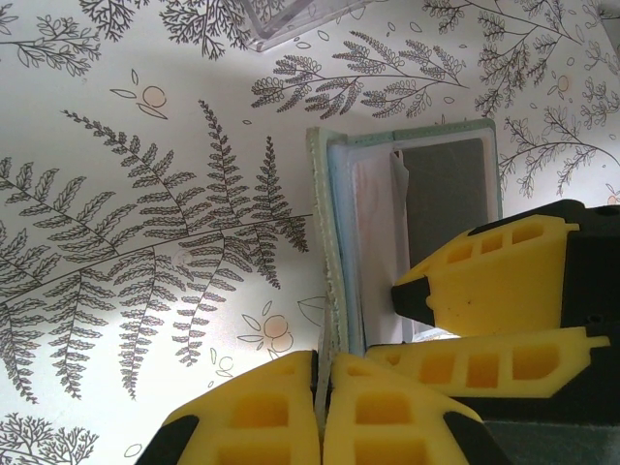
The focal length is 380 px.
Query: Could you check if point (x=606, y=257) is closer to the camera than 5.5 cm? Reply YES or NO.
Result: NO.
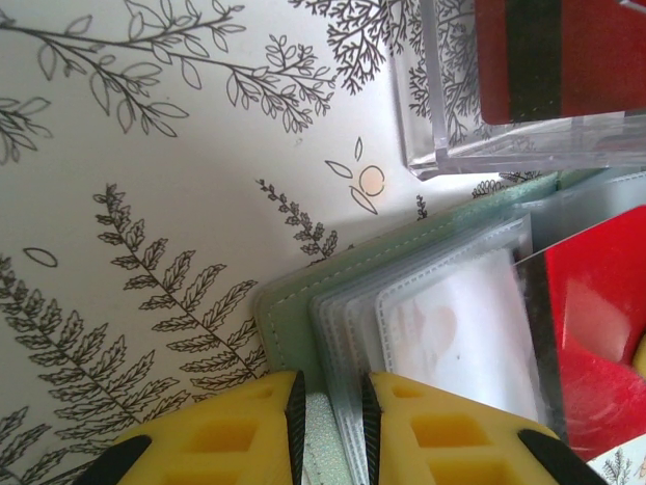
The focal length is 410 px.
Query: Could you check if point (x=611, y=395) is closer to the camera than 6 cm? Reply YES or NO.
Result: NO.
